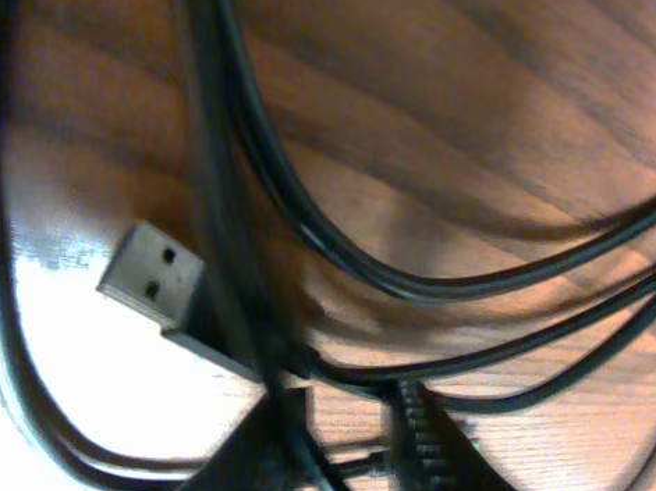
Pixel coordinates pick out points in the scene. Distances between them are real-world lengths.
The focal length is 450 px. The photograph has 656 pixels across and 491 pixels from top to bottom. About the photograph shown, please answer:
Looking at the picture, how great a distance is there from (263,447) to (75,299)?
0.041 metres

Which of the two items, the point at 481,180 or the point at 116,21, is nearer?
the point at 116,21

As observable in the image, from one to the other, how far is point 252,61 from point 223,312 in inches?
1.78

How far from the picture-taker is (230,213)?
0.250 ft

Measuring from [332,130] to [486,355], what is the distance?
76mm

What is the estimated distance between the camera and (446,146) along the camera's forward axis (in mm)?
82

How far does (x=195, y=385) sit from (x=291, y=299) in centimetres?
2.9

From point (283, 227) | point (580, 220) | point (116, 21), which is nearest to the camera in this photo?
point (116, 21)

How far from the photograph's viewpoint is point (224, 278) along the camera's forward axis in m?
0.084

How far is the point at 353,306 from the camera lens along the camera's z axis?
0.097 m

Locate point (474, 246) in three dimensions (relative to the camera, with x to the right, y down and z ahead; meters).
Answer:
(0.032, 0.000, 0.098)

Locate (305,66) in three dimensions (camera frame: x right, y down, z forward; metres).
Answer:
(-0.003, -0.027, 0.068)

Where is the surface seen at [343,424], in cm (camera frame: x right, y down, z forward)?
(0.4, 4.7, 11.7)

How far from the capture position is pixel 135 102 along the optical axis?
0.064m

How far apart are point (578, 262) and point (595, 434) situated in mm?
106

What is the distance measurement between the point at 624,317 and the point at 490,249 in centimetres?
6.5

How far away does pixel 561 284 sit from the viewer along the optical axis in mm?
114

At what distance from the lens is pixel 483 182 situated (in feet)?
0.292

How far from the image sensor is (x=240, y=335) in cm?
9.0

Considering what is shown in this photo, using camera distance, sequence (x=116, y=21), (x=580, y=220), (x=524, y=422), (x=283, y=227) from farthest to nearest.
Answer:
1. (x=524, y=422)
2. (x=580, y=220)
3. (x=283, y=227)
4. (x=116, y=21)

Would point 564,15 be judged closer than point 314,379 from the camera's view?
Yes

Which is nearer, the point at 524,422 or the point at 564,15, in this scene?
the point at 564,15

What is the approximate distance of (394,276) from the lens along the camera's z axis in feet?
0.304
